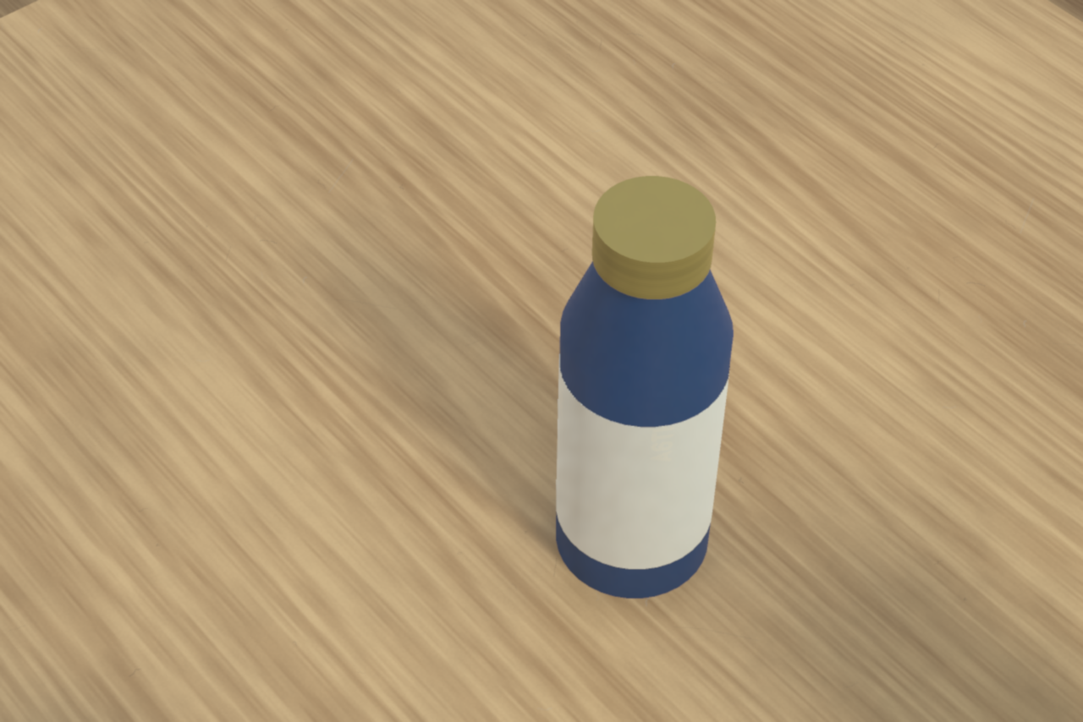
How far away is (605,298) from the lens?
1.593ft

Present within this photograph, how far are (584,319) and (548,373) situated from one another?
0.411 feet

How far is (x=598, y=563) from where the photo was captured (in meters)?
0.554

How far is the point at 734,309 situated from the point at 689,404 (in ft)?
0.465

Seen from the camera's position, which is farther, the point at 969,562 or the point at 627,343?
the point at 969,562

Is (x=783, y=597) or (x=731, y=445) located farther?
(x=731, y=445)

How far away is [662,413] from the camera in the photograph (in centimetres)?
49.9

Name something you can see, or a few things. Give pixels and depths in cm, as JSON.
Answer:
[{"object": "bottle", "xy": [642, 392], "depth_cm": 49.3}]

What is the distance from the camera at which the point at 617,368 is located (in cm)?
49.1

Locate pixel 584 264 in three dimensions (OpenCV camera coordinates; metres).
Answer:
(0.014, -0.032, 0.649)

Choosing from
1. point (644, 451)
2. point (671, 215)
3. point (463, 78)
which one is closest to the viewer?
point (671, 215)

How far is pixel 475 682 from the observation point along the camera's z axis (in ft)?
1.783

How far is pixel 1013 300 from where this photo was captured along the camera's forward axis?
640mm

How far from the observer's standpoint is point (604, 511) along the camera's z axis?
53.4 cm

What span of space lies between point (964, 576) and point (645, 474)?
11.3 centimetres

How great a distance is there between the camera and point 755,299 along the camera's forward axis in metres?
0.639

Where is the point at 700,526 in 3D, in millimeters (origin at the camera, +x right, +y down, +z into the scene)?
(45, 47, 551)

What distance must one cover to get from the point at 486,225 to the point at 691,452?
170 millimetres
